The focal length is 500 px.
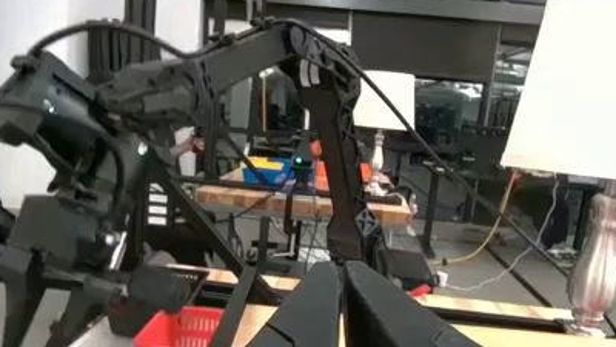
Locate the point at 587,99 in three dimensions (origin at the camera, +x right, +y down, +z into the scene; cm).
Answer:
(27.6, -7.3, 50.8)

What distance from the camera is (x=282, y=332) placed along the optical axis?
7.3 centimetres

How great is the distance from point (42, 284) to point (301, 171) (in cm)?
175.5

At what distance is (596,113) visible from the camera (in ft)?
1.645

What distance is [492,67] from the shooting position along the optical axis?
374.2cm

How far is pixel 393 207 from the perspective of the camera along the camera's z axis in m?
1.838

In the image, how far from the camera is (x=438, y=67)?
145.57 inches

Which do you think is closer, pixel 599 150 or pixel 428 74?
pixel 599 150

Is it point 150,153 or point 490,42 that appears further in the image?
point 490,42

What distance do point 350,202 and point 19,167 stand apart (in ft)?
11.979

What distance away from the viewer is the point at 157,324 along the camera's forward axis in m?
0.575

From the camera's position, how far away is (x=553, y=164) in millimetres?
529

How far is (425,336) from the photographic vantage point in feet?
0.234

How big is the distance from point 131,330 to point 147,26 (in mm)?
382

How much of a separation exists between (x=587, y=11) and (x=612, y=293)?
30.2cm

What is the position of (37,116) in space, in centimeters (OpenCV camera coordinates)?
(-19.3, -4.0, 36.8)

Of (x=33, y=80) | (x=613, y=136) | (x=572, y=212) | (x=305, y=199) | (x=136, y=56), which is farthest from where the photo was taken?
(x=572, y=212)

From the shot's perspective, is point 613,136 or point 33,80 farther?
point 613,136

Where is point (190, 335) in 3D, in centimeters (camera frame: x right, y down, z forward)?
(-14.3, 19.7, 61.0)

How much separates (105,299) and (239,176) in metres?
1.922

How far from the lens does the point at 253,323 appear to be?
1.265ft

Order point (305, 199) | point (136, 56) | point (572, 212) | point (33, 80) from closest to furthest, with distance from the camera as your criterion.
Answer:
point (33, 80)
point (136, 56)
point (305, 199)
point (572, 212)

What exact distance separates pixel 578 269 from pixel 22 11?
158.87 inches
